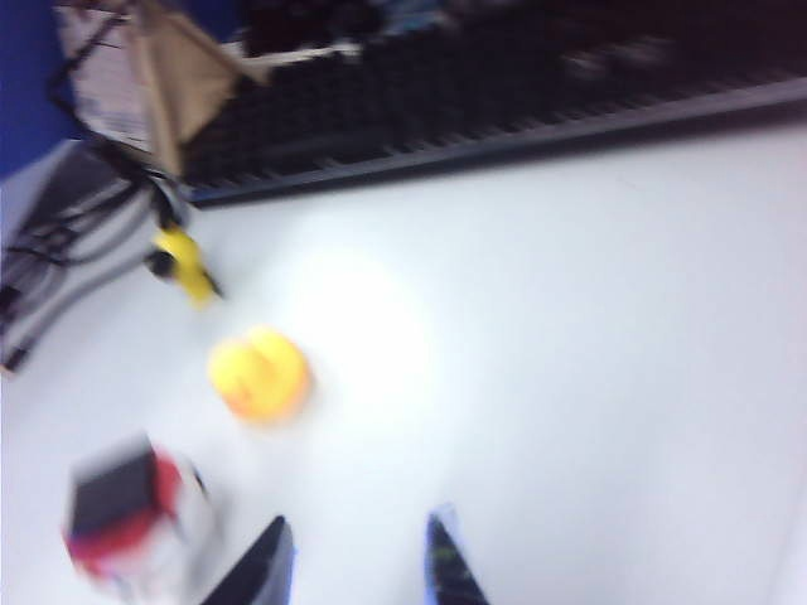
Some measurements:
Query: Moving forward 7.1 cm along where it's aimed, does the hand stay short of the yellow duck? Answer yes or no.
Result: yes
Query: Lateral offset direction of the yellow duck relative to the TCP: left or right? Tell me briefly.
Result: The yellow duck is positioned to the gripper's left.
